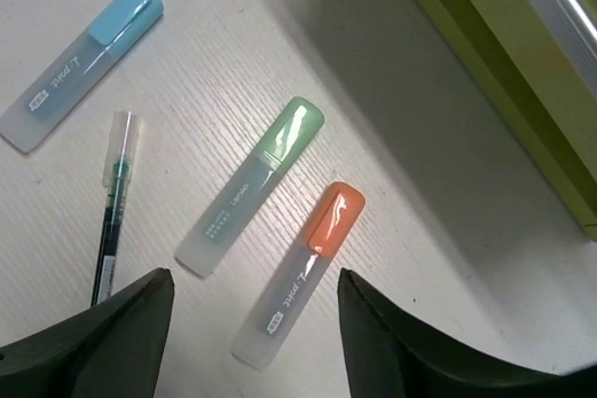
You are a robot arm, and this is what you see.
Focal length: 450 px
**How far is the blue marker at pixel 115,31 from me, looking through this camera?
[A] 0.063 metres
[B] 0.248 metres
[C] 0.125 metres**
[B] 0.248 metres

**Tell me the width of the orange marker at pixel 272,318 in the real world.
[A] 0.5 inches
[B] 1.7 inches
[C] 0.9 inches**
[C] 0.9 inches

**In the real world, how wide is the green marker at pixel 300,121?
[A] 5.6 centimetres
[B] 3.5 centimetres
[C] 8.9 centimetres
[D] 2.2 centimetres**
[D] 2.2 centimetres

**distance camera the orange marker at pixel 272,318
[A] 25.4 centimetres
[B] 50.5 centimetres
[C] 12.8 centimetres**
[A] 25.4 centimetres

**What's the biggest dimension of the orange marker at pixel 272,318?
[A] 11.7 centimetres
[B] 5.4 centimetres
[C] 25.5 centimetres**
[A] 11.7 centimetres

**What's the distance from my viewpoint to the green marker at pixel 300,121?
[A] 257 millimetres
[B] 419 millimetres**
[A] 257 millimetres

